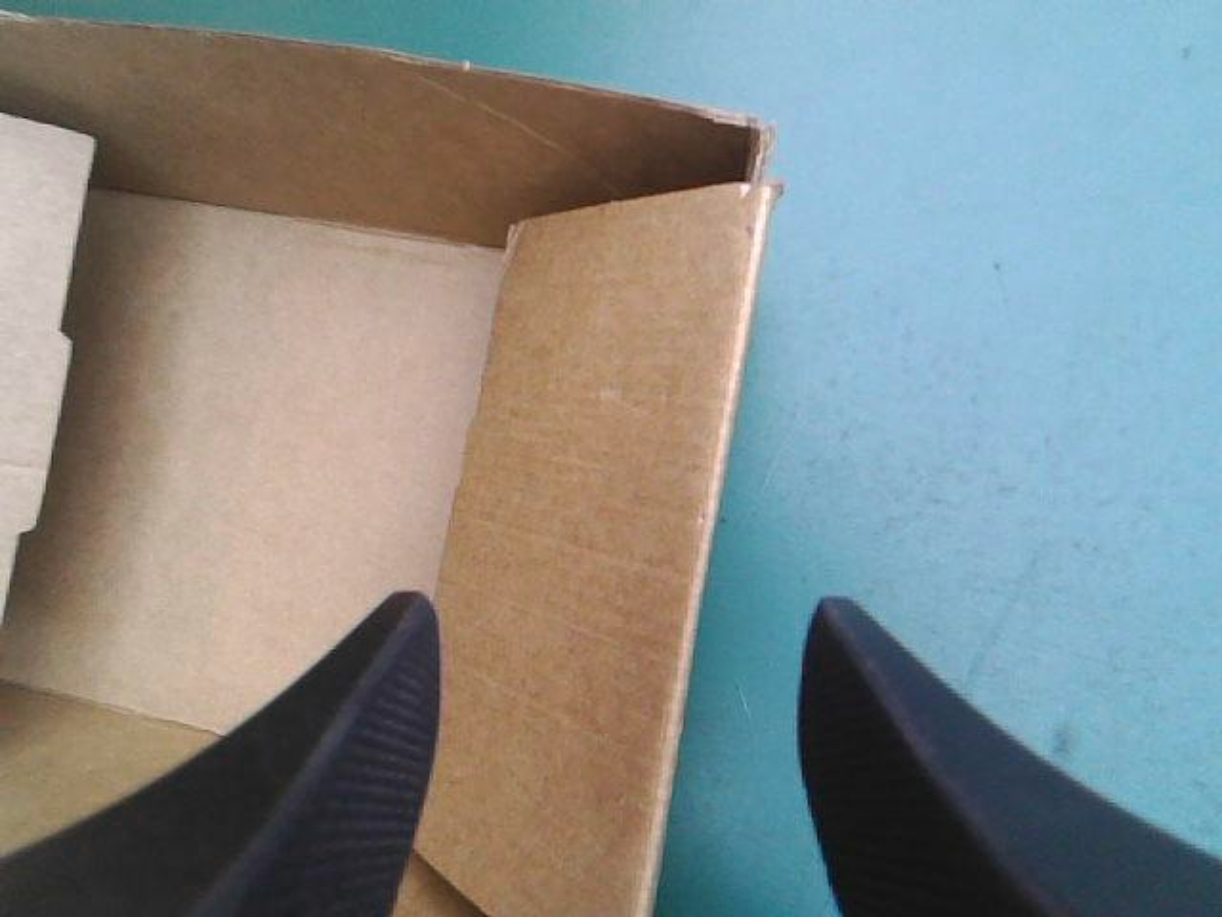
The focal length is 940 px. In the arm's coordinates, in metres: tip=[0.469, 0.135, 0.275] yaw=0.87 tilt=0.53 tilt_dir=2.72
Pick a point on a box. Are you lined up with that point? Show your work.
Box: at (409, 316)
Spot straight below the gripper: (666, 626)
Offset right in the picture ≈ -0.099 m
Offset up in the picture ≈ 0.093 m
Picture right, in the arm's axes = (cos(yaw), sin(yaw)) = (cos(0.87), sin(0.87)) = (0.645, 0.764)
Picture up, in the arm's axes = (-sin(yaw), cos(yaw)) = (-0.764, 0.645)
Move = offset right × picture right + offset up × picture up = -0.099 × (0.645, 0.764) + 0.093 × (-0.764, 0.645) = (-0.135, -0.016) m
Goal = tip + move = (0.469, 0.135) + (-0.135, -0.016) = (0.334, 0.119) m
Distance to move = √((-0.135)² + (-0.016)²) = 0.136 m
Lined up (within 0.02 m)? 0.136 ≥ 0.02, so no
